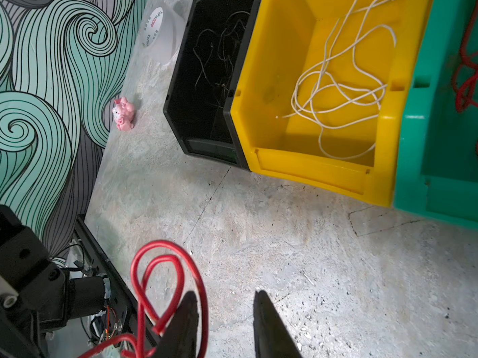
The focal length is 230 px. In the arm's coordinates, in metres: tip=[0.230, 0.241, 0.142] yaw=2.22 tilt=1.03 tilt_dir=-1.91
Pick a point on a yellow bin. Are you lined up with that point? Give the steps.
Yellow bin: pixel (306, 1)
Spot straight below the gripper: (331, 278)
Gap right in the picture ≈ 0.027 m (measured in the arm's xy plane; from this camera angle, the point appears left of the landing spot)
Gap up in the picture ≈ 0.233 m
Picture right, in the arm's axes = (cos(yaw), sin(yaw)) = (cos(2.22), sin(2.22)) = (-0.605, 0.797)
Picture up, in the arm's axes = (-sin(yaw), cos(yaw)) = (-0.797, -0.605)
Move = gap right × picture right + gap up × picture up = 0.027 × (-0.605, 0.797) + 0.233 × (-0.797, -0.605) = (-0.202, -0.119) m
New position = tip + move = (0.230, 0.241) + (-0.202, -0.119) = (0.028, 0.122) m
Length of the move = √((-0.202)² + (-0.119)²) = 0.234 m
Lined up (within 0.02 m)? 0.234 ≥ 0.02, so no
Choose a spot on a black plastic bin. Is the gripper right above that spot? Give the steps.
Black plastic bin: pixel (220, 22)
Spot straight below the gripper: (331, 278)
Gap right in the picture ≈ -0.078 m
Gap up in the picture ≈ 0.285 m
Picture right, in the arm's axes = (cos(yaw), sin(yaw)) = (cos(2.22), sin(2.22)) = (-0.605, 0.797)
Picture up, in the arm's axes = (-sin(yaw), cos(yaw)) = (-0.797, -0.605)
Move = gap right × picture right + gap up × picture up = -0.078 × (-0.605, 0.797) + 0.285 × (-0.797, -0.605) = (-0.180, -0.235) m
New position = tip + move = (0.230, 0.241) + (-0.180, -0.235) = (0.050, 0.006) m
Length of the move = √((-0.180)² + (-0.235)²) = 0.296 m
Lined up (within 0.02 m)? 0.296 ≥ 0.02, so no
